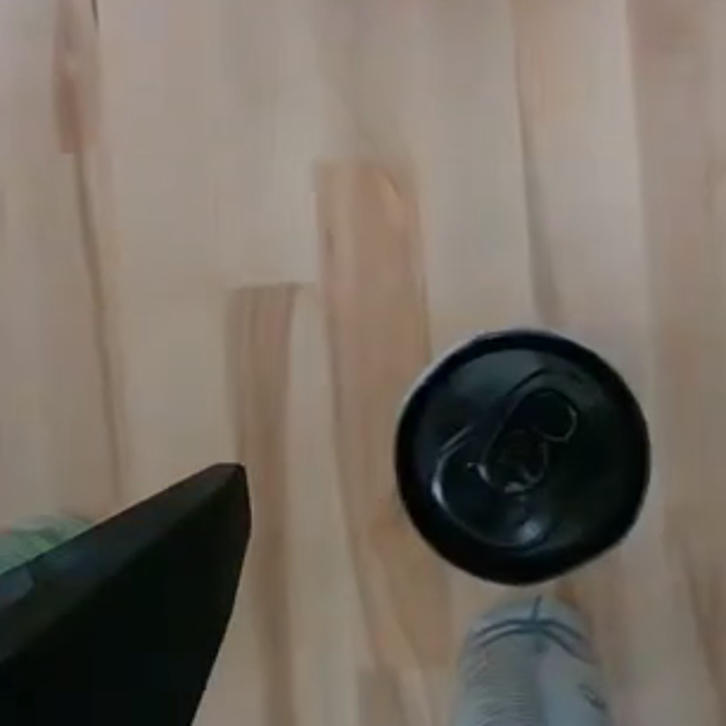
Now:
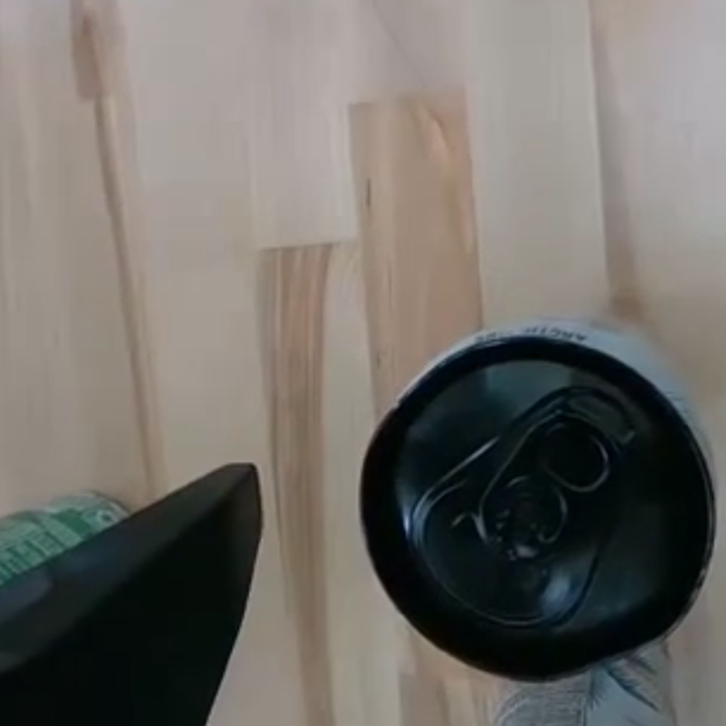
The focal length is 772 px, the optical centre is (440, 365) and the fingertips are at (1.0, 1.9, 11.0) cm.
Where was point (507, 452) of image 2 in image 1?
[503, 415]
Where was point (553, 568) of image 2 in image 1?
[540, 502]
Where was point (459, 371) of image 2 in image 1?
[465, 357]
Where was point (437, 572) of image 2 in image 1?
[449, 508]
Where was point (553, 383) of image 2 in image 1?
[536, 365]
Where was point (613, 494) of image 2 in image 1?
[579, 444]
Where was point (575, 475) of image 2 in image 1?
[552, 429]
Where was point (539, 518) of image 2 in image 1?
[527, 462]
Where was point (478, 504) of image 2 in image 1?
[482, 453]
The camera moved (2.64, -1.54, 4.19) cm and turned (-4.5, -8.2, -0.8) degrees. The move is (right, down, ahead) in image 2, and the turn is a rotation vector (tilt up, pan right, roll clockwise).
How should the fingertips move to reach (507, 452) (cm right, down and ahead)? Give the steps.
Same point in image 1: (503, 415)
Lens distortion: small
Corrected for the turn = (503, 415) rotated by (4.5, 8.2, 0.8) degrees = (616, 356)
Disparity in x = 616 - 507 = 109 px
Pixels from centre = 616 - 440 = 176 px
Depth = (focal length * move right - pixels from centre * move ahead) / disparity = (772 * 2.64 - 176 * 4.19) / 109 = (2038.08 - 737.44) / 109 = 1300.64 / 109 = 11.9 cm
Right of the camera = (x - centre x) * depth / focal length = (507 - 440) * 11.9 / 772 = 1.0 cm
Down from the camera = (y - centre y) * depth / focal length = (452 - 365) * 11.9 / 772 = 1.3 cm
Offset = (right, down, depth) - fingertips = (1.0, 1.3, 11.9) - (1.0, 1.9, 11.0) = (0.0, -0.6, 0.9) cm
Is that point where the fingertips would close? maybe
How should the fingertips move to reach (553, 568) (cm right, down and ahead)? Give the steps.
Same point in image 1: (540, 502)
Lens distortion: small
Corrected for the turn = (540, 502) rotated by (4.5, 8.2, 0.8) degrees = (652, 445)
Disparity in y = 445 - 568 = -123 px
Pixels from centre = 445 - 365 = 80 px
Depth = (focal length * move down - pixels from centre * move ahead) / disparity = (772 * (-1.54) - 80 * 4.19) / (-123) = (-1188.88 - 335.2) / (-123) = -1524.08 / (-123) = 12.4 cm
Right of the camera = (x - centre x) * depth / focal length = (553 - 440) * 12.4 / 772 = 1.8 cm
Down from the camera = (y - centre y) * depth / focal length = (568 - 365) * 12.4 / 772 = 3.3 cm
Offset = (right, down, depth) - fingertips = (1.8, 3.3, 12.4) - (1.0, 1.9, 11.0) = (0.8, 1.4, 1.4) cm
Is that point where the fingertips would close? maybe
